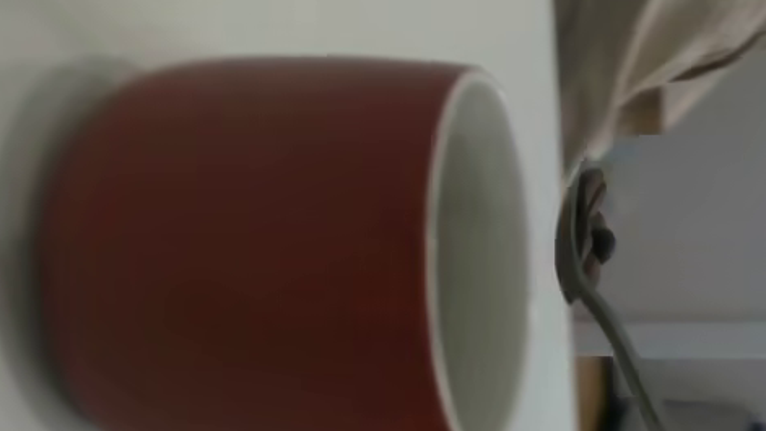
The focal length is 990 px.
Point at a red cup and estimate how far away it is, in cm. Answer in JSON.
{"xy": [262, 269], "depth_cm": 18.7}
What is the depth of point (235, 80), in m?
0.200
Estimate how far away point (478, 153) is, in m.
0.236
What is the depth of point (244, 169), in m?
0.190
